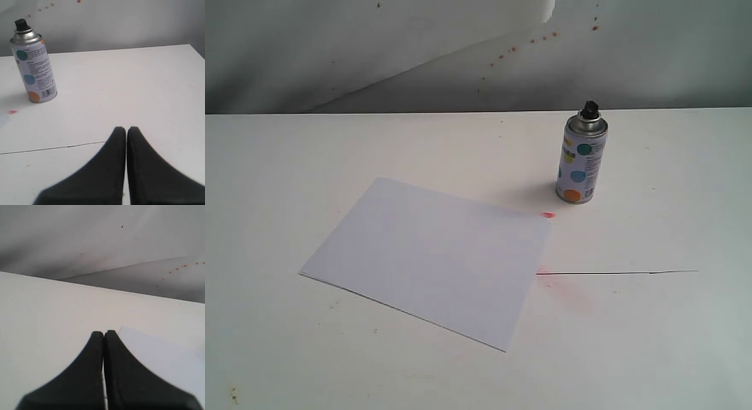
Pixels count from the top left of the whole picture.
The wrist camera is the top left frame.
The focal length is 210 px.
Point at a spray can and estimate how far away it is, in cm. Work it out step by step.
Pixel: (33, 69)
Edge pixels: (19, 19), (46, 101)
Size in pixels = sqrt((46 - 19)^2 + (101 - 19)^2) = 86 px
True size: about 17.1 cm
Distance = focal length * true size / size in pixels = 210 * 17.1 / 86 = 41.8 cm
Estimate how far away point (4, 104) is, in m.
0.46
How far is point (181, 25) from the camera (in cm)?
71.4
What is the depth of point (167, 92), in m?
0.48
